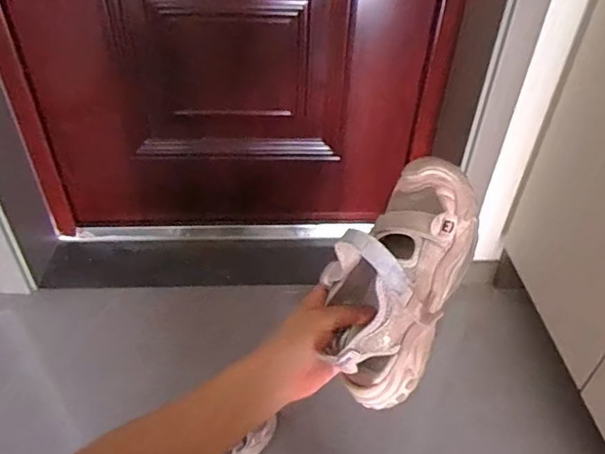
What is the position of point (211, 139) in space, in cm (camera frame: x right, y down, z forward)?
(-24.5, -23.8, 139.4)

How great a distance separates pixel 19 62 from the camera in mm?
1089

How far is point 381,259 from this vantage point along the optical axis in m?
0.407

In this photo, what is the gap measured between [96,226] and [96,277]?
0.154 m

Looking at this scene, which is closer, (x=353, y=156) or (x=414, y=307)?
(x=414, y=307)

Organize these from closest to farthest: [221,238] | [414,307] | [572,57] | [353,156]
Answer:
[414,307] → [572,57] → [353,156] → [221,238]

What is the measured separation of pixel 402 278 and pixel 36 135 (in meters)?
1.098

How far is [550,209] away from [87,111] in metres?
1.136

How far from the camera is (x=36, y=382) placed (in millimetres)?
1101

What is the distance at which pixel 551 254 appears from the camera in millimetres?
1195

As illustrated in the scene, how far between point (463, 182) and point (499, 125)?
64.8 cm

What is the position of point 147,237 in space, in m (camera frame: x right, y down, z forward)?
(-0.457, 0.030, 1.518)

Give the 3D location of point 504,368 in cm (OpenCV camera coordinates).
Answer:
(47.3, 33.2, 120.4)

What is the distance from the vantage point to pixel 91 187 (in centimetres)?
140.9

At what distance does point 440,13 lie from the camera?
3.546 feet

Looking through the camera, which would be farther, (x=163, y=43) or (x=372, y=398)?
(x=163, y=43)

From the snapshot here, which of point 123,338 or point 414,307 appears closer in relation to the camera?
point 414,307

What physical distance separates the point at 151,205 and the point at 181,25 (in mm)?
510

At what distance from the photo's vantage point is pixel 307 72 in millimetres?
1206

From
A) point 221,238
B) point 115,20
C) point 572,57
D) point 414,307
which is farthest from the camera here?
point 221,238

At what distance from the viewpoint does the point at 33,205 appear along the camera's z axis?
132.8cm

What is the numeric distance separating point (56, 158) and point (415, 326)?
1168mm

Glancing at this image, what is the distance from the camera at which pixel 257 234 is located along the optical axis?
155.8 cm
